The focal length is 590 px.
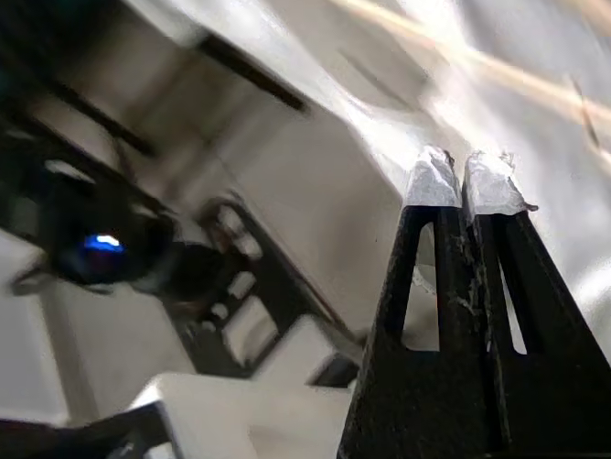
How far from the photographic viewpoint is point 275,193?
132.3 centimetres

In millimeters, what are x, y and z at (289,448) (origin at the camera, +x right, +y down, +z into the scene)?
(-8, 145, 408)

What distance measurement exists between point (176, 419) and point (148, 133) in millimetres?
1485

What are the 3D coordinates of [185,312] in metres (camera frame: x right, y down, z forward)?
(-0.125, 0.088, 0.672)

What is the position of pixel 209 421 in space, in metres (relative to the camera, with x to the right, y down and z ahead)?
(-0.052, 0.108, 0.354)

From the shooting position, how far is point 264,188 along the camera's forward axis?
135.2 cm

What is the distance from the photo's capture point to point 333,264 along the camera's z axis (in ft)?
3.796

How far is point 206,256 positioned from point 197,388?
280 millimetres

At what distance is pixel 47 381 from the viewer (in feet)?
4.817

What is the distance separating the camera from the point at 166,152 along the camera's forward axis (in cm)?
164.1

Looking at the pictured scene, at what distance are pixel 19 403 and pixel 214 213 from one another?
92.1cm

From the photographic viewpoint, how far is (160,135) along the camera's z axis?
168.8cm

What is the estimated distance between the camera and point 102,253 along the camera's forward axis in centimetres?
55.9

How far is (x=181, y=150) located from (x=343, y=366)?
1.159 m

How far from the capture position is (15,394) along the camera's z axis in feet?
4.554

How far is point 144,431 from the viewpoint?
12.77 inches

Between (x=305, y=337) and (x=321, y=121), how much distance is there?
824mm

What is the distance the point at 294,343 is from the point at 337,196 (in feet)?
2.183
